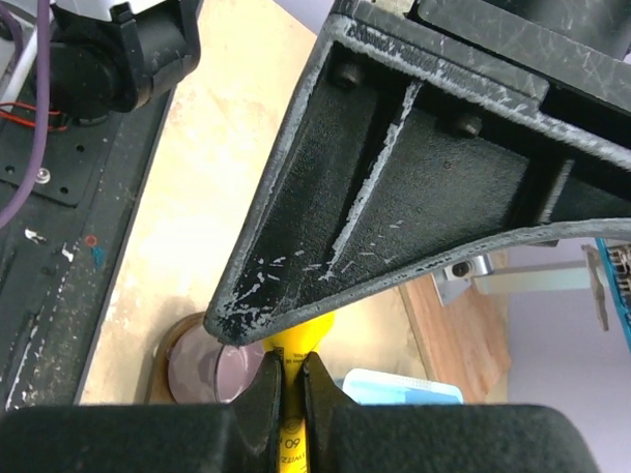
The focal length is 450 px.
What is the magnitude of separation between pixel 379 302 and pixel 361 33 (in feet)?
1.757

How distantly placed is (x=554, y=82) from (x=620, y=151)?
0.070 ft

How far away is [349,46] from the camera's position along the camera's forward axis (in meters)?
0.096

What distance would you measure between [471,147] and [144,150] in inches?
15.09

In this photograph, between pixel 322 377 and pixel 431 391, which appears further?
pixel 431 391

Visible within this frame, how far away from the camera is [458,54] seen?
0.097m

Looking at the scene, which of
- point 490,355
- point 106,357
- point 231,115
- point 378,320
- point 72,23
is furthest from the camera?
point 490,355

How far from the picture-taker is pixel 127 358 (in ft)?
1.247

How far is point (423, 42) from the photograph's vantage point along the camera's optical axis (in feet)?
0.317

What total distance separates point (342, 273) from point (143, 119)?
0.384 m

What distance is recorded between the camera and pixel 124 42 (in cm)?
27.2

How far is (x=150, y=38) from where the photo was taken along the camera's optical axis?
11.37 inches

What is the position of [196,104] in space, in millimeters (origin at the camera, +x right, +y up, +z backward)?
(-126, 140, -471)

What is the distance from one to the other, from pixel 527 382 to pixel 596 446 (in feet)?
2.837

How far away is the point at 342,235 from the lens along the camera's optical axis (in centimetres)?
11.1

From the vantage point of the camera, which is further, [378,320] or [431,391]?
[378,320]

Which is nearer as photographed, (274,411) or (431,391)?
(274,411)

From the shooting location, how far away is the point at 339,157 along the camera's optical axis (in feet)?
0.361

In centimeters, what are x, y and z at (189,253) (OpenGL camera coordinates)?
(-12.4, -1.6, -43.6)

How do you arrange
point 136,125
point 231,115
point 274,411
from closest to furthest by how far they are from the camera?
point 274,411 < point 136,125 < point 231,115

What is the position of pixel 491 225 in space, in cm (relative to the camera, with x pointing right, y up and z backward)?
(4.3, 0.3, -11.1)

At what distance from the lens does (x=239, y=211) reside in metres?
0.486

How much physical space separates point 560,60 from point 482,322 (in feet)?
2.334
